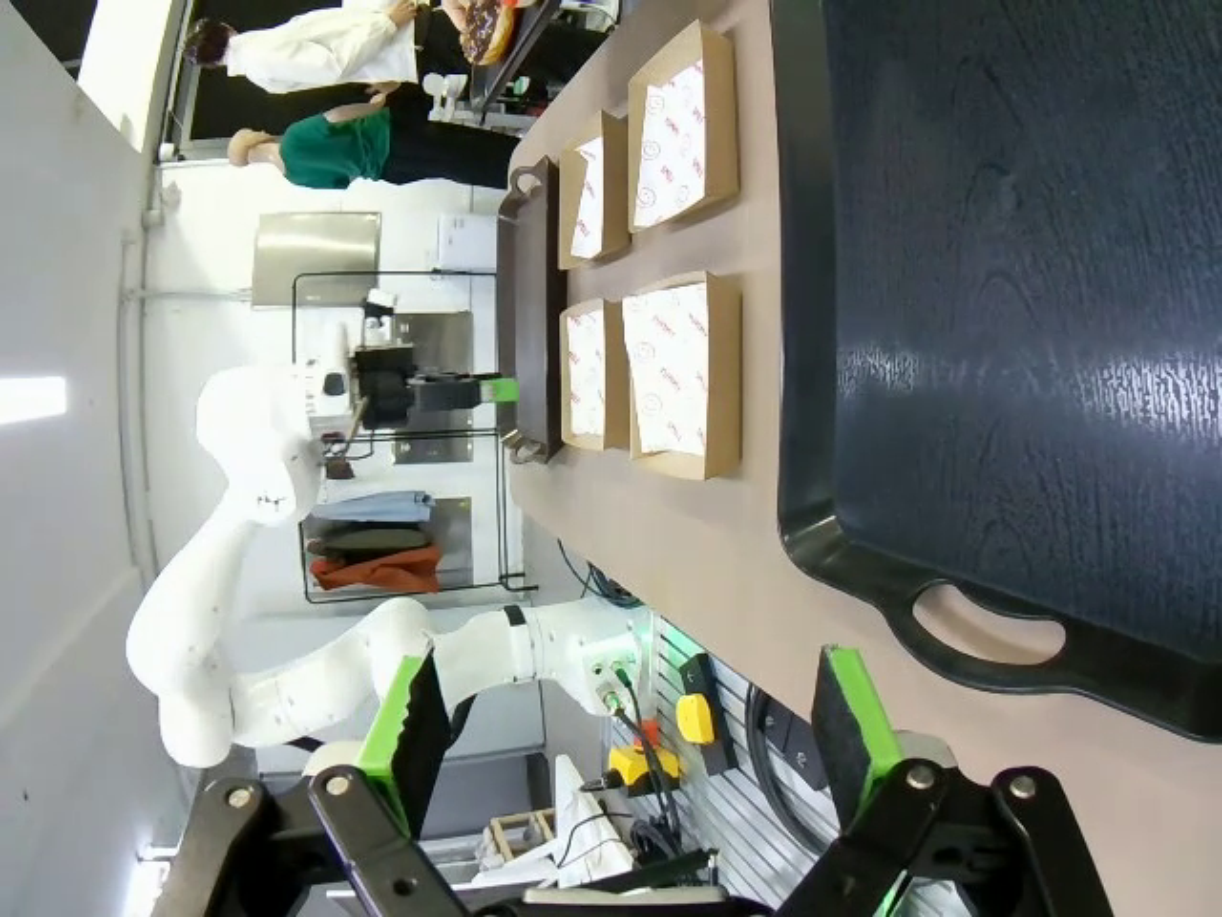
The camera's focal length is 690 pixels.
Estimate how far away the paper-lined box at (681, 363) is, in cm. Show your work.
Physical span ≈ 14.8 cm
Edge pixels: (681, 277), (681, 476)
Span in pixels = 476 - 277 = 199 px
Distance from the camera = focal length × physical span / span in pixels = 690 × 14.8 / 199 = 51.3 cm
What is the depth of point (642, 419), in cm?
56.6
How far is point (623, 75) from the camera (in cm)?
61.2
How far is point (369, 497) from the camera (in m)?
3.917
